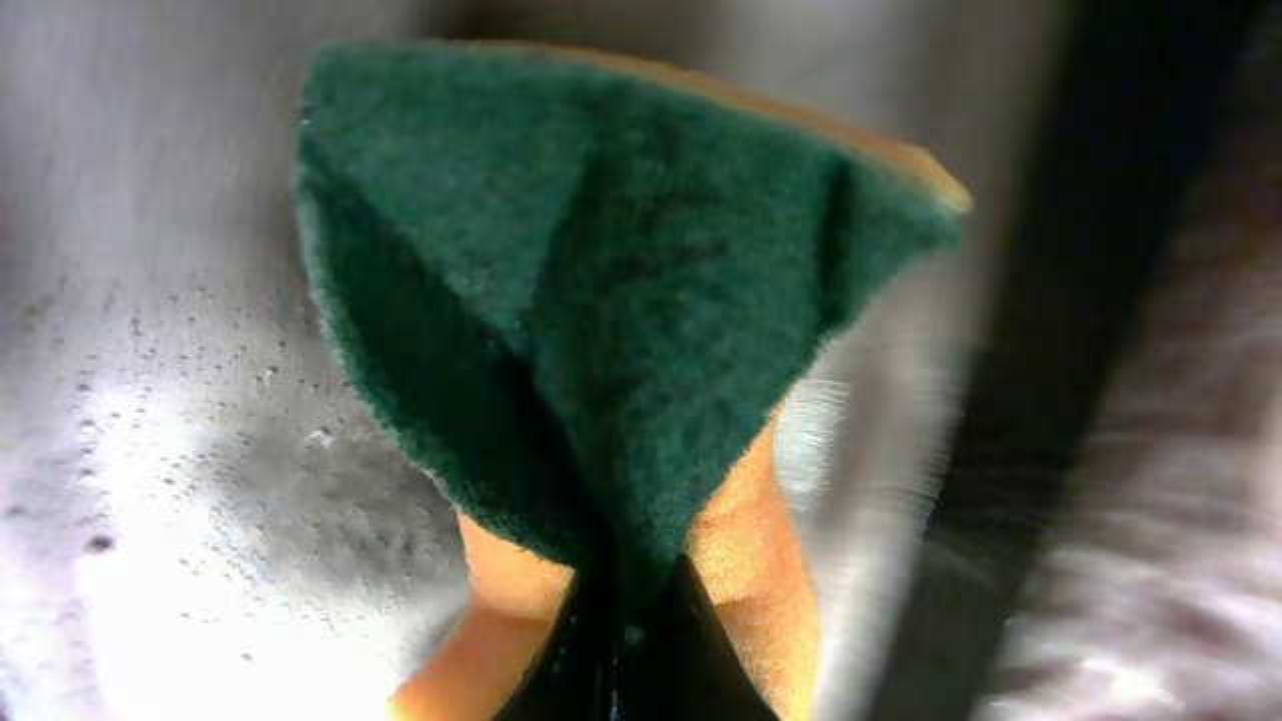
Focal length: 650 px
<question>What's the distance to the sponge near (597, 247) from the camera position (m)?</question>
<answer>0.094 meters from the camera.</answer>
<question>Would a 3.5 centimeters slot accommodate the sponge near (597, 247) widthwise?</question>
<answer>No</answer>
